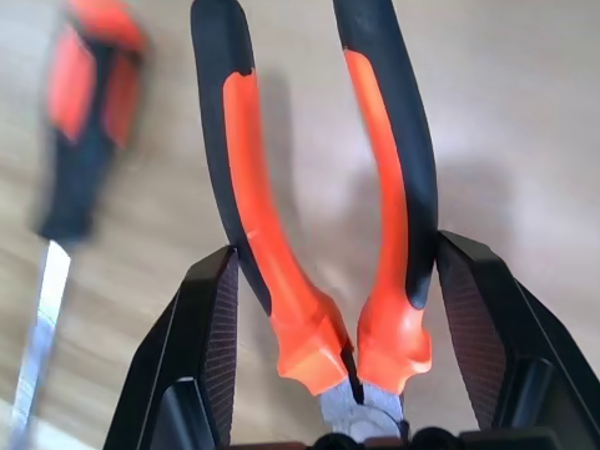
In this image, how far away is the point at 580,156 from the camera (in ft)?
0.535

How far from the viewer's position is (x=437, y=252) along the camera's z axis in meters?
0.126

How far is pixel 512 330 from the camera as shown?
0.283 ft

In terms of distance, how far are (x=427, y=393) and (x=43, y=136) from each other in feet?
0.576

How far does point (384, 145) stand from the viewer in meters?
0.114

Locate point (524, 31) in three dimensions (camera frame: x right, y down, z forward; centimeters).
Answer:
(7.7, -6.6, 16.6)

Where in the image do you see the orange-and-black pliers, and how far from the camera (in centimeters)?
(393, 213), 11.7 centimeters

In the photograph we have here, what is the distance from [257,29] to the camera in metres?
0.180

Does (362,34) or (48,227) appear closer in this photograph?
(362,34)

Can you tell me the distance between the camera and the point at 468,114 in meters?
0.169

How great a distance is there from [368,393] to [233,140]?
0.070m

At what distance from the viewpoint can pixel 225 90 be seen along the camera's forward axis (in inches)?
4.47

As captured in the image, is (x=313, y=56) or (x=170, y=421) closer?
(x=170, y=421)

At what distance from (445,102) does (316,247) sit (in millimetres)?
68

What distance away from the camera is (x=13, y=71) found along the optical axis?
0.639 ft

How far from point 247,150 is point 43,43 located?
0.420ft

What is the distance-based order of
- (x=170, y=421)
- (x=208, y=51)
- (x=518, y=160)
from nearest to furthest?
(x=170, y=421) → (x=208, y=51) → (x=518, y=160)

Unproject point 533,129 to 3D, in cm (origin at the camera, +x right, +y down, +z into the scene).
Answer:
(8.0, -3.3, 16.5)
